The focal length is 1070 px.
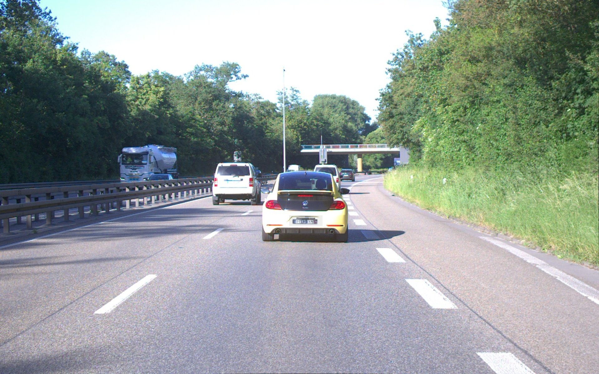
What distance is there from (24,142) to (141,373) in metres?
73.8

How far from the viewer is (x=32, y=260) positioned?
1698 centimetres

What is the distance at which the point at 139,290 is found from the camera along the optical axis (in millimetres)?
13022

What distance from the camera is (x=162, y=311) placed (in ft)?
37.0

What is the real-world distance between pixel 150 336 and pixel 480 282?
19.9ft

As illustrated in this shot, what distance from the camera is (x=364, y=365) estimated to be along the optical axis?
27.3 ft

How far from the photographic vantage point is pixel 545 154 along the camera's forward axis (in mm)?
37703

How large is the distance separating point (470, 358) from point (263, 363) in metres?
1.72

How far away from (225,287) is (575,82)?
23.9 meters

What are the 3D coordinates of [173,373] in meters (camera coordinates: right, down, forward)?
(-0.91, 1.40, 7.88)

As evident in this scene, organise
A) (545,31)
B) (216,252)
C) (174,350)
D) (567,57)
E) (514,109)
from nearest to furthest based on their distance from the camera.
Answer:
1. (174,350)
2. (216,252)
3. (567,57)
4. (545,31)
5. (514,109)

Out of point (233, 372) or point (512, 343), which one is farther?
point (512, 343)

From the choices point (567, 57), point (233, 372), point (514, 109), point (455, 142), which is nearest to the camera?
point (233, 372)

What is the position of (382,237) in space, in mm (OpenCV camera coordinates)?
(1906, 1191, 23835)

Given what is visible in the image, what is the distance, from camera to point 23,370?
8004 mm

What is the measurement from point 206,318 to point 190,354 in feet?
6.27

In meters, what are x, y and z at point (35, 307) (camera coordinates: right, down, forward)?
(-2.79, 1.32, 11.37)

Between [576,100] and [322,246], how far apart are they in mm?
17239

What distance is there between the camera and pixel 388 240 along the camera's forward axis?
22738 millimetres

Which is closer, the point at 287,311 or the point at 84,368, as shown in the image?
the point at 84,368

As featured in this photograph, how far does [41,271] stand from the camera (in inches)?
600

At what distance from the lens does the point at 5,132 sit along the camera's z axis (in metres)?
77.4

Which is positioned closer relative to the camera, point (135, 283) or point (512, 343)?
point (512, 343)
